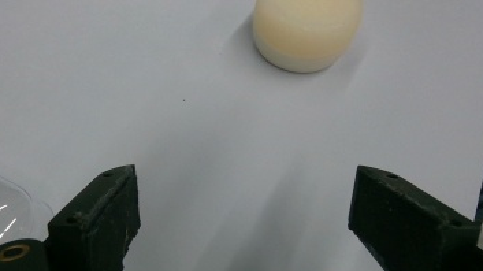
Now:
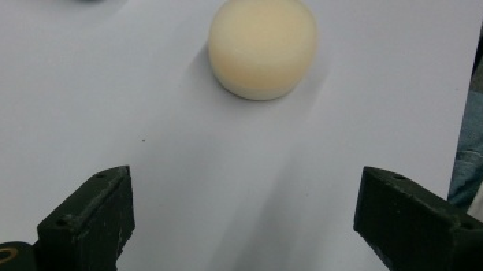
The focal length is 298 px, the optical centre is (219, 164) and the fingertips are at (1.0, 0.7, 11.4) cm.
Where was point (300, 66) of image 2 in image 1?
[342, 38]
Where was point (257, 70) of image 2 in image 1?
[301, 37]
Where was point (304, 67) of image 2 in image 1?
[346, 40]
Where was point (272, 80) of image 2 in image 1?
[313, 48]
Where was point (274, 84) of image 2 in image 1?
[314, 54]
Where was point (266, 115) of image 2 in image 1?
[301, 88]
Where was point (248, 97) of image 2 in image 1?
[286, 68]
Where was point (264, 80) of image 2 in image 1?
[307, 48]
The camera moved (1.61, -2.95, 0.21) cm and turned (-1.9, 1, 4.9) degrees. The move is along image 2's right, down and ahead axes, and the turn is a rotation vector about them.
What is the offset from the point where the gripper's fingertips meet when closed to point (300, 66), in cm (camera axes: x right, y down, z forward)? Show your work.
Same point in image 1: (342, 38)
Lens distortion: small
Without the rotation = (342, 38) rotated by (1.9, -1, -4.9) degrees = (326, 17)
Parallax in y = 17 - 66 = -49 px
Pixels from centre = 17 - 164 = -147 px
Depth = (focal length * move down - pixels from centre * move ahead) / parallax = (298 * (-2.95) - (-147) * 0.21) / (-49) = (-879.1 - (-30.87)) / (-49) = -848.23 / (-49) = 17.3 cm
Right of the camera = (x - centre x) * depth / focal length = (300 - 219) * 17.3 / 298 = 4.7 cm
Down from the camera = (y - centre y) * depth / focal length = (66 - 164) * 17.3 / 298 = -5.7 cm
Offset = (right, down, depth) - fingertips = (4.7, -5.7, 17.3) - (1.0, 0.7, 11.4) = (3.7, -6.4, 5.9) cm
Between the fingers? no
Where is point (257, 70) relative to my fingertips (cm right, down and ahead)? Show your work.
Same point in image 1: (301, 37)
Lens distortion: small
Without the rotation = (301, 37) rotated by (1.9, -1, -4.9) degrees = (285, 19)
Parallax in y = 19 - 70 = -51 px
Pixels from centre = 19 - 164 = -145 px
Depth = (focal length * move down - pixels from centre * move ahead) / parallax = (298 * (-2.95) - (-145) * 0.21) / (-51) = (-879.1 - (-30.45)) / (-51) = -848.65 / (-51) = 16.6 cm
Right of the camera = (x - centre x) * depth / focal length = (257 - 219) * 16.6 / 298 = 2.1 cm
Down from the camera = (y - centre y) * depth / focal length = (70 - 164) * 16.6 / 298 = -5.2 cm
Offset = (right, down, depth) - fingertips = (2.1, -5.2, 16.6) - (1.0, 0.7, 11.4) = (1.1, -5.9, 5.2) cm
Between the fingers? no
